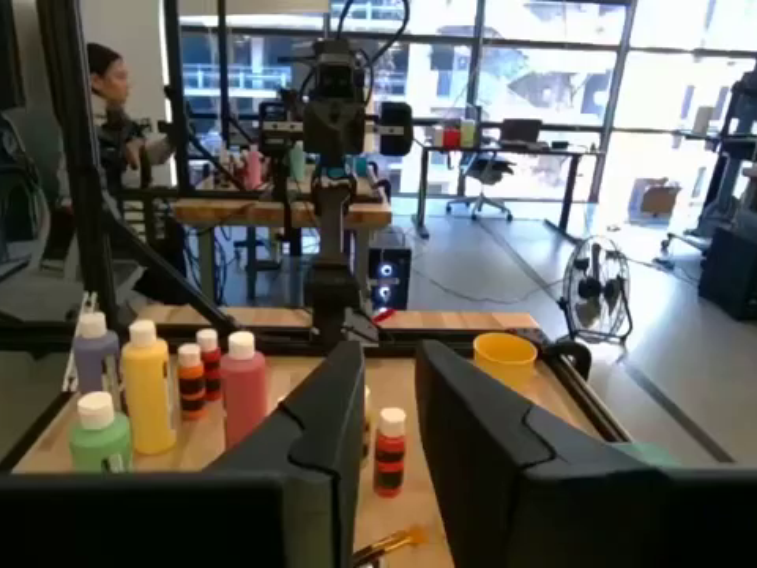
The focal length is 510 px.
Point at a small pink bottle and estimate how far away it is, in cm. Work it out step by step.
Location: (243, 363)
Opposite edges: (223, 390), (266, 388)
Size in pixels = √((266 - 223)² + (390 - 388)²) = 43 px
Physical size ≈ 4.6 cm
Depth = focal length × physical size / size in pixels = 510 × 4.6 / 43 = 54.6 cm
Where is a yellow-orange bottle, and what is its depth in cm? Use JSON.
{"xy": [152, 399], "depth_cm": 58.4}
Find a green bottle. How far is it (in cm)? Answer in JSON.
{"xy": [98, 436], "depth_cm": 43.0}
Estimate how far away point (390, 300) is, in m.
2.52
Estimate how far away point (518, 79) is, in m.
4.33
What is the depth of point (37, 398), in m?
2.06
